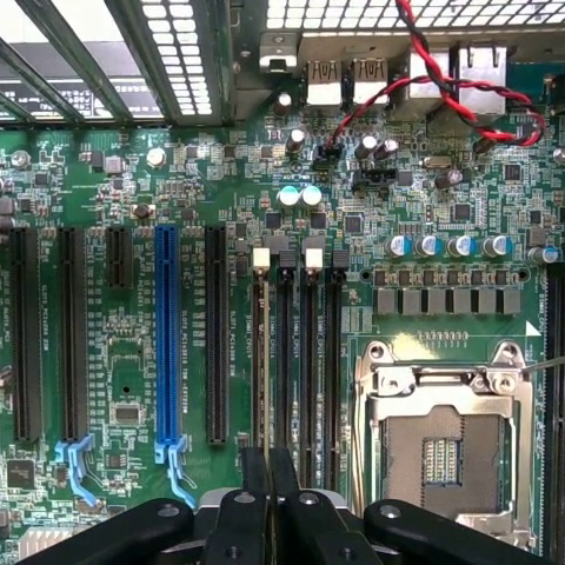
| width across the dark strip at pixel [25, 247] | 1.2 cm |
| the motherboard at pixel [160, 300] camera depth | 19.4 cm |
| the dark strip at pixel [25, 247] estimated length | 9.0 cm |
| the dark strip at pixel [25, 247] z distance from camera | 19.6 cm |
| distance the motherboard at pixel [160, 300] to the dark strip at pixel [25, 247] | 6.2 cm |
